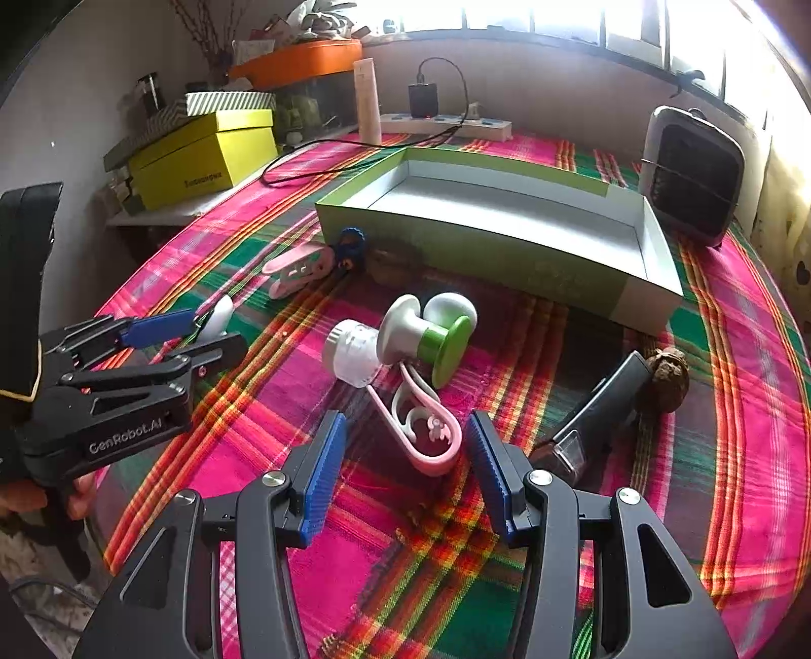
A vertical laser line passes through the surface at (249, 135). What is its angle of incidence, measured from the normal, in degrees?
87°

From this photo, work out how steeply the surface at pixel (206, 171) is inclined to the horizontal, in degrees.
87°

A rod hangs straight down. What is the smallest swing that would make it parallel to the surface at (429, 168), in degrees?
6°

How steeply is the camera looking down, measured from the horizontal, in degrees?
48°

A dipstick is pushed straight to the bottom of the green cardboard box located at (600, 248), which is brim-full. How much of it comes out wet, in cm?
3.4 centimetres

